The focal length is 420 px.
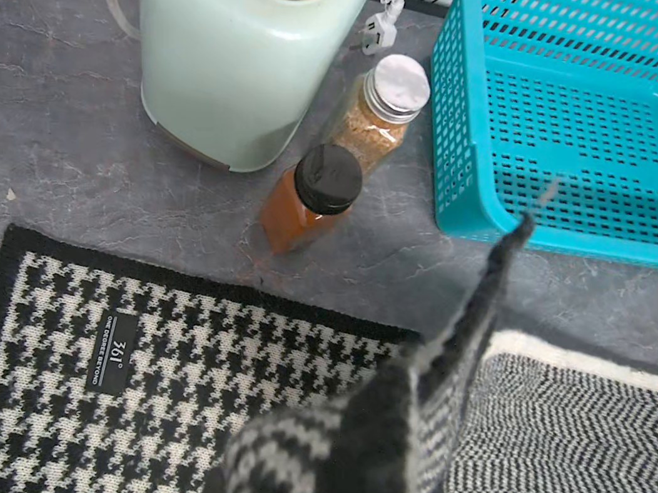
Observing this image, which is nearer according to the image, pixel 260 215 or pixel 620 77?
pixel 260 215

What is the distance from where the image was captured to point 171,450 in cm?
29.1

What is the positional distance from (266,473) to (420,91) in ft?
0.866

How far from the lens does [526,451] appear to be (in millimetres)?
398

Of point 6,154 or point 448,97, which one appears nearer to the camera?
point 6,154

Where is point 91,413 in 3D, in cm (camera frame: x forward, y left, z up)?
(27.5, 17.2, -11.5)

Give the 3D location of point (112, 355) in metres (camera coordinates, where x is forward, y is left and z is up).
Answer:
(0.286, 0.162, -0.077)

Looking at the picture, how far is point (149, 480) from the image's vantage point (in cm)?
28.1

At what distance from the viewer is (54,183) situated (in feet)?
0.979

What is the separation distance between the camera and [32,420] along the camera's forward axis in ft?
0.848

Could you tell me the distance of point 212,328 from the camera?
1.053 feet

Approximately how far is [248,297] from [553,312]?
28.7 centimetres

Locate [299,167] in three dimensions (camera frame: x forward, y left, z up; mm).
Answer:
(267, 20, 46)

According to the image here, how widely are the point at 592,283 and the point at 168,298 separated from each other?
39.8 centimetres

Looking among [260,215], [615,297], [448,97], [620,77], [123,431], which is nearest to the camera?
[123,431]

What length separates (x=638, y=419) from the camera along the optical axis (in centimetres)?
44.8

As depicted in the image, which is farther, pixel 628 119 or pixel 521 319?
pixel 628 119

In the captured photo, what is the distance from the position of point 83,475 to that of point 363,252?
27.5 centimetres

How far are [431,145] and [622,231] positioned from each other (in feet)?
0.694

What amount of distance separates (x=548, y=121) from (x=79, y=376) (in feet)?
1.656

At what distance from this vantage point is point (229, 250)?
1.117 feet

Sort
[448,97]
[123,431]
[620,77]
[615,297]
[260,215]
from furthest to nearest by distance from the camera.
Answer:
[620,77]
[615,297]
[448,97]
[260,215]
[123,431]

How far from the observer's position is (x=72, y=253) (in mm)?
292
